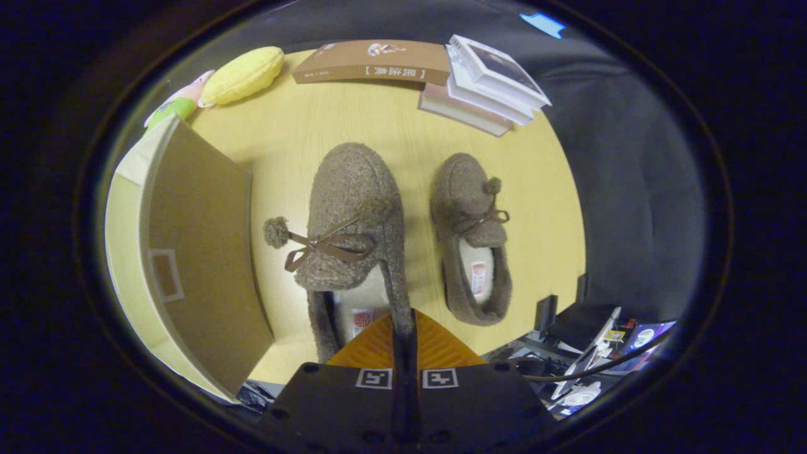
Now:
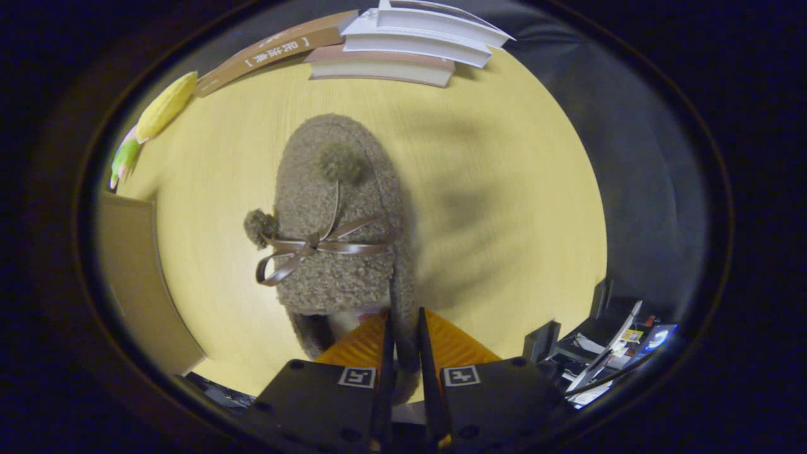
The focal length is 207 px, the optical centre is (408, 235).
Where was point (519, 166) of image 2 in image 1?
[532, 191]
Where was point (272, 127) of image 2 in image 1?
[394, 139]
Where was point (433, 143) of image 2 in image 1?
[491, 174]
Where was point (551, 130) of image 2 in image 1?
[551, 168]
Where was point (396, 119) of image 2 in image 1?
[473, 155]
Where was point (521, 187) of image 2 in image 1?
[532, 204]
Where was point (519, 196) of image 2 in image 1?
[531, 209]
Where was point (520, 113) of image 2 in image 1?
[535, 157]
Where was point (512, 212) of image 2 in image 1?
[527, 217]
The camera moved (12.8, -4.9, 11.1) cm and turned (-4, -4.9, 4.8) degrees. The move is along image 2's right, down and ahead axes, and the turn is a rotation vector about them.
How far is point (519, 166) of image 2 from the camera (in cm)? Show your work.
Match in image 1: (532, 191)
Lens distortion: too large to triangulate
Estimated depth ≈ 19.0 cm
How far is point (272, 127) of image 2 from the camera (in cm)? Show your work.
Match in image 1: (394, 139)
Lens distortion: too large to triangulate
Estimated depth ≈ 15.0 cm
